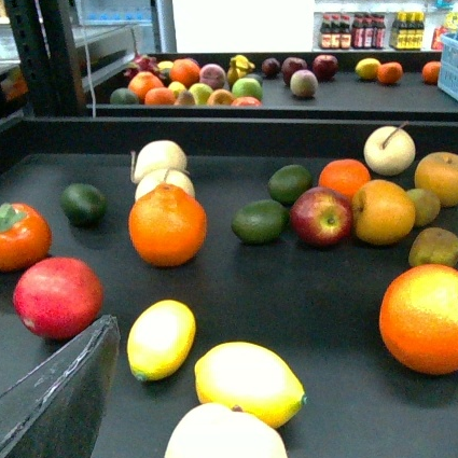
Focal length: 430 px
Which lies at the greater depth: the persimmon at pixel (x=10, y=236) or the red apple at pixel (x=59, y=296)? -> persimmon
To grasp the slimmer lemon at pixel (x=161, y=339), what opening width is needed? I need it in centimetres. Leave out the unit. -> 6.4
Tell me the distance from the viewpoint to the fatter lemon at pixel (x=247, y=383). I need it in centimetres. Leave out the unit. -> 33.7
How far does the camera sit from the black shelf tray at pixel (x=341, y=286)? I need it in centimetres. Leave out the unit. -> 53.0
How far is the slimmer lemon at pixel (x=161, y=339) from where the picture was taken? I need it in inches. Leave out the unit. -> 15.3
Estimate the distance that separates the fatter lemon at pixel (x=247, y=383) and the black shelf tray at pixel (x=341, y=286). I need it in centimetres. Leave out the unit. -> 23.0
